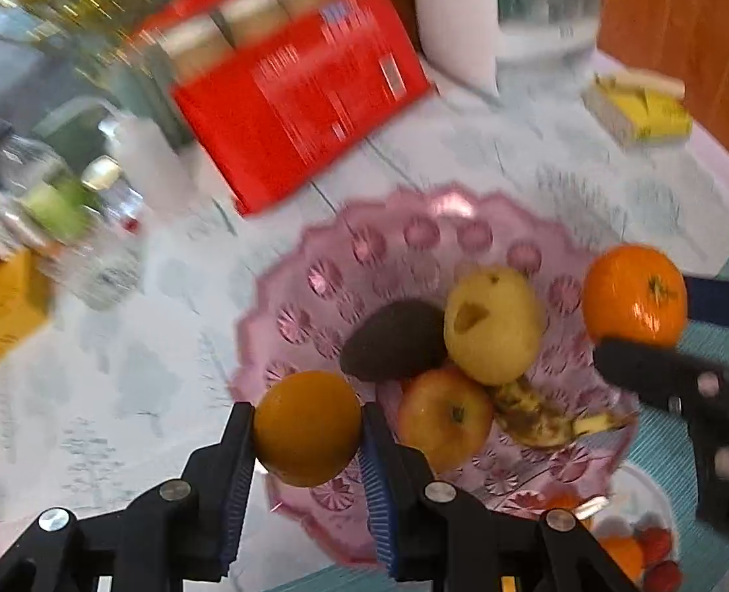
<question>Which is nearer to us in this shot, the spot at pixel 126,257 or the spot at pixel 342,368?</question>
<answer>spot at pixel 342,368</answer>
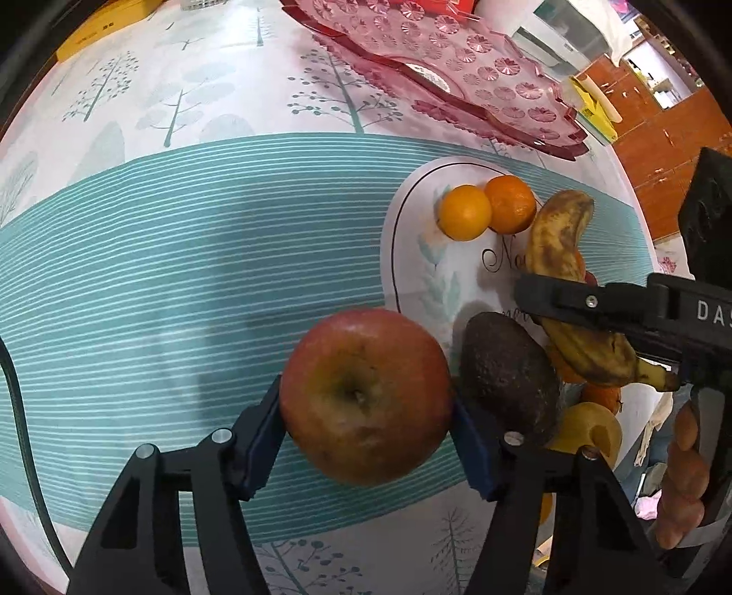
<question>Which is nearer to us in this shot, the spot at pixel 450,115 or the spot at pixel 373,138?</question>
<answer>spot at pixel 450,115</answer>
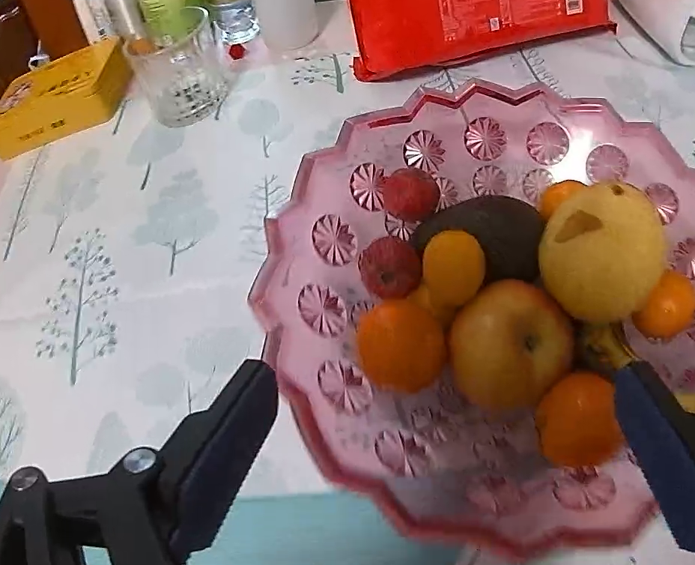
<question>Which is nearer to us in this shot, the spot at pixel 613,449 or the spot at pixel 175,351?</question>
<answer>spot at pixel 613,449</answer>
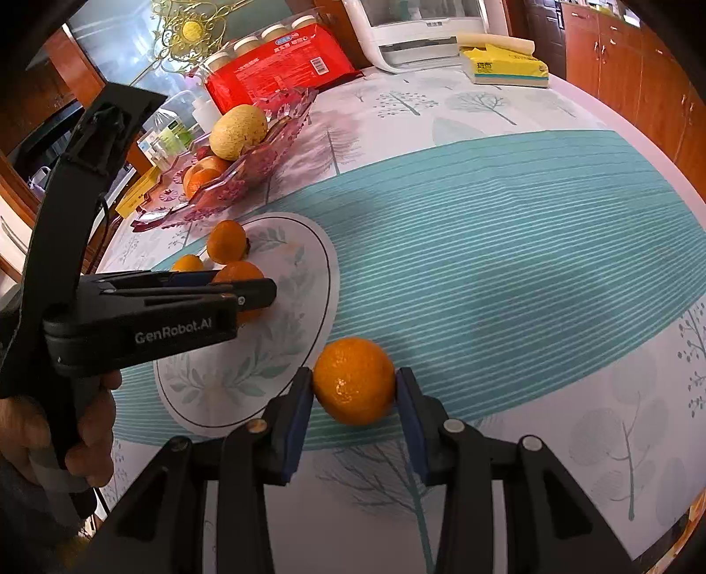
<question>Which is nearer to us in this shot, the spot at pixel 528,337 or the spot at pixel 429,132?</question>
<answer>spot at pixel 528,337</answer>
